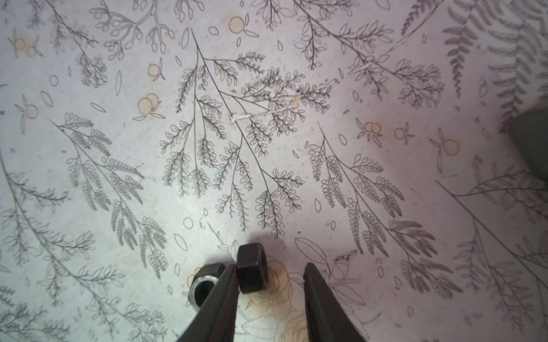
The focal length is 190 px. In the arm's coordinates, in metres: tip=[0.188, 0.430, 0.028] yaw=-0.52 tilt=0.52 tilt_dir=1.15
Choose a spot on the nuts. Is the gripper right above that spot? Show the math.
Nuts: at (251, 268)
Where the gripper would land: (269, 273)
Offset right in the image: about -0.008 m
Offset up in the image: about 0.004 m
Image right, in the arm's axes = (cos(yaw), sin(yaw)) = (cos(-0.52), sin(-0.52)) = (0.868, -0.497)
Image up, in the arm's axes = (-sin(yaw), cos(yaw)) = (0.497, 0.868)
Move = offset right * image right + offset up * image up = -0.008 * (0.868, -0.497) + 0.004 * (0.497, 0.868) = (-0.005, 0.007) m
New position = tip + move = (0.188, 0.430) + (-0.005, 0.007) = (0.183, 0.437) m
Distance to move = sqrt((-0.005)^2 + 0.007^2) = 0.009 m
Lined up (within 0.02 m)? 0.009 < 0.02, so yes
